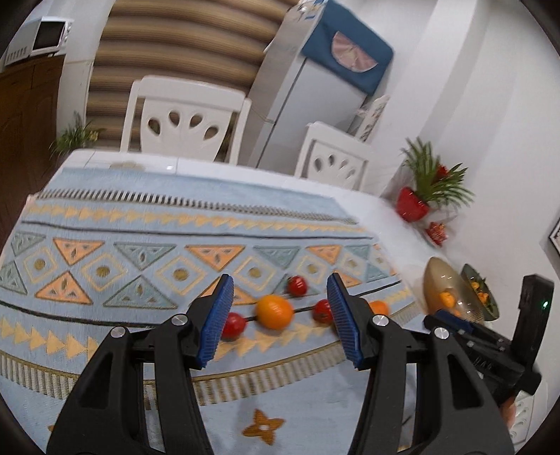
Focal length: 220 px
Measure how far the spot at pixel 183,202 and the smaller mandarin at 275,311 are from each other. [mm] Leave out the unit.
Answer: 229
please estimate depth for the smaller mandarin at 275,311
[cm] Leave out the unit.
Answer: 22.8
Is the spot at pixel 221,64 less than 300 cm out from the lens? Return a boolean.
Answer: True
